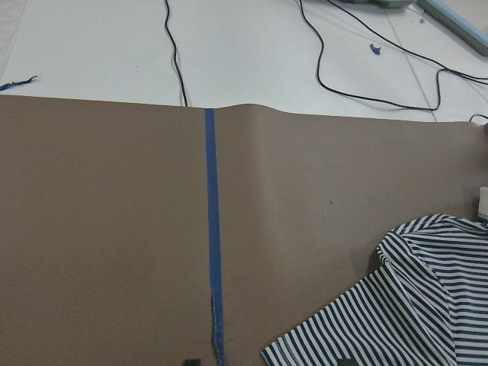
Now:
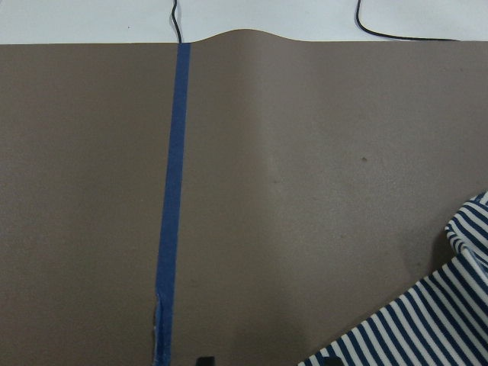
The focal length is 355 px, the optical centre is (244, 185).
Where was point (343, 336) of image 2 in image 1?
[321, 310]
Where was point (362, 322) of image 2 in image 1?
[331, 303]
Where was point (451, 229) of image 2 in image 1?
[379, 249]
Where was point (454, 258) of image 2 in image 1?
[380, 267]
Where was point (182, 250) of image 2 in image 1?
[224, 260]
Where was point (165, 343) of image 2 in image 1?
[220, 316]
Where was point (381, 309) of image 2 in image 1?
[341, 295]
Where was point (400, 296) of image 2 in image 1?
[351, 288]
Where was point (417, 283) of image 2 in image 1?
[360, 280]
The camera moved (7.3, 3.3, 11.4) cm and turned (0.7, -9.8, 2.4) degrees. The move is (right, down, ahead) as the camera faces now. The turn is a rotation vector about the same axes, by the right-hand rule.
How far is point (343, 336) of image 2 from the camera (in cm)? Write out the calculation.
Same point in image 1: (321, 310)
Lens distortion: small
With the camera's turn undone = (321, 310) rotated by (-0.7, 9.8, -2.4) degrees = (394, 317)
Parallax in x = 394 - 343 = 51 px
Pixels from centre = 394 - 244 = 150 px
Depth = (focal length · move right - pixels from centre · move ahead) / parallax = (355 · 7.3 - 150 · 11.4) / 51 = (2591.5 - 1710) / 51 = 881.5 / 51 = 17.3 cm
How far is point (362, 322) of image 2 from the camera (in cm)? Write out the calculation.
Same point in image 1: (331, 303)
Lens distortion: small
With the camera's turn undone = (331, 303) rotated by (-0.7, 9.8, -2.4) degrees = (405, 310)
Parallax in x = 405 - 362 = 43 px
Pixels from centre = 405 - 244 = 161 px
Depth = (focal length · move right - pixels from centre · move ahead) / parallax = (355 · 7.3 - 161 · 11.4) / 43 = (2591.5 - 1835.4) / 43 = 756.1 / 43 = 17.6 cm
